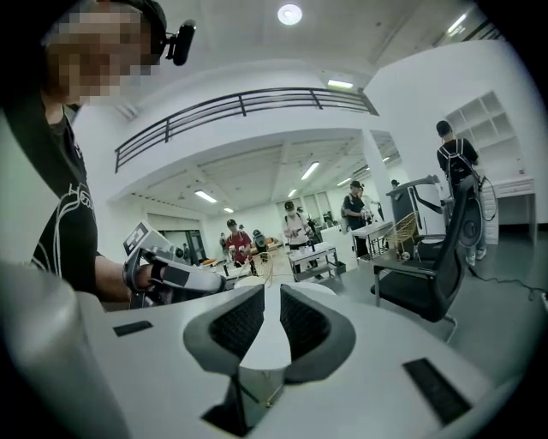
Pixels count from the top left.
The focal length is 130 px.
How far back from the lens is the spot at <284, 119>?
~1774 millimetres.
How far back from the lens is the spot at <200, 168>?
~2450 millimetres.
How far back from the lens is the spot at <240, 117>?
~1912 millimetres.
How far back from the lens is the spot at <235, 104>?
~1892 millimetres.
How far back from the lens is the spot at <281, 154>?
~2754 millimetres.
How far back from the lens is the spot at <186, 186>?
~2952 millimetres.
